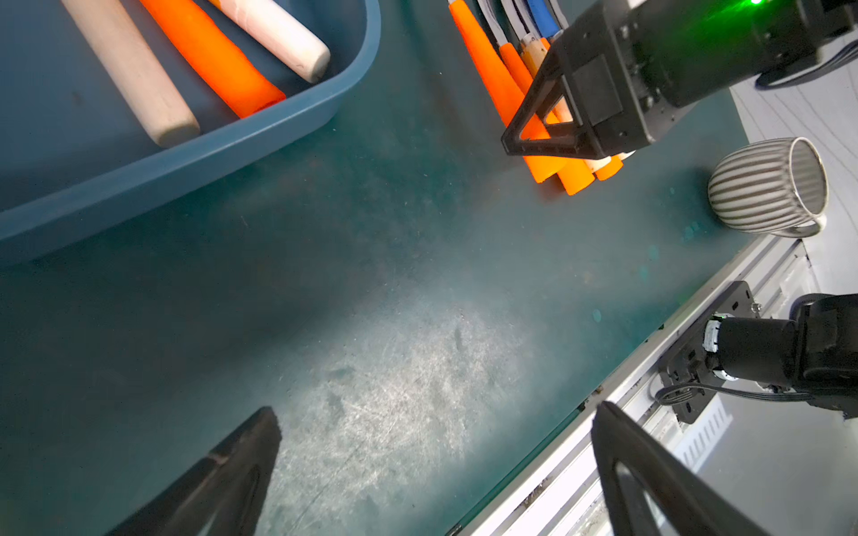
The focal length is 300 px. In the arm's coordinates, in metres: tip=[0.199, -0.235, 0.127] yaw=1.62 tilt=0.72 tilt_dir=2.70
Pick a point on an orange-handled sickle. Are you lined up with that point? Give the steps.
Orange-handled sickle: pixel (216, 58)
Spot straight below the gripper: (359, 367)
Offset right in the image ≈ -0.094 m
Offset up in the image ≈ 0.175 m
Image right, in the arm's axes = (cos(yaw), sin(yaw)) = (cos(1.62), sin(1.62)) = (-0.049, 0.999)
Image up, in the arm's axes = (-sin(yaw), cos(yaw)) = (-0.999, -0.049)
Move = offset right × image right + offset up × image up = -0.094 × (-0.049, 0.999) + 0.175 × (-0.999, -0.049) = (-0.170, -0.102) m
Target = tip + move = (0.199, -0.235) + (-0.170, -0.102) = (0.029, -0.337) m
Length of the move = √((-0.170)² + (-0.102)²) = 0.198 m
Lined up (within 0.02 m)? 0.198 ≥ 0.02, so no
